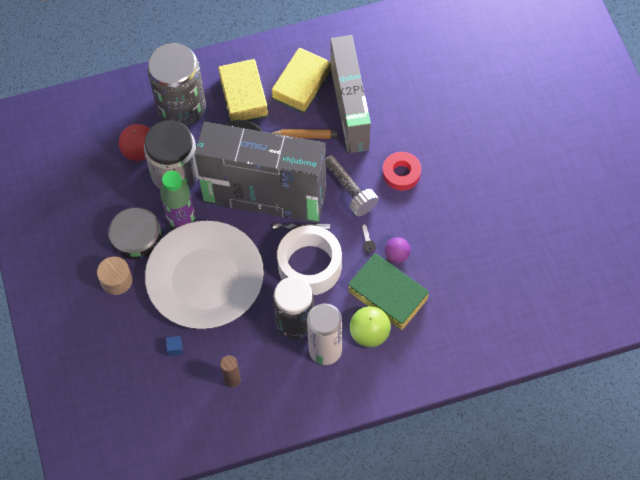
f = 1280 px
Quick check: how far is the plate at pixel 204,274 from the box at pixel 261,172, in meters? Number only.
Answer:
0.21
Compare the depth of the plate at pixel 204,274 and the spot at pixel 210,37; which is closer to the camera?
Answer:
plate at pixel 204,274
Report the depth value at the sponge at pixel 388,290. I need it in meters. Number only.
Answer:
2.07
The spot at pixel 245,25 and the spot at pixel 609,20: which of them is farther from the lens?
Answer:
spot at pixel 245,25
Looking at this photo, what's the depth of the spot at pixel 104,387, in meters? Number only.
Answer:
2.04
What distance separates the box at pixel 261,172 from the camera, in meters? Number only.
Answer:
2.04
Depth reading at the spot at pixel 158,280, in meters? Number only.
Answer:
2.10
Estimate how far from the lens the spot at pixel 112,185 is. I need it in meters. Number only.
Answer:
2.20
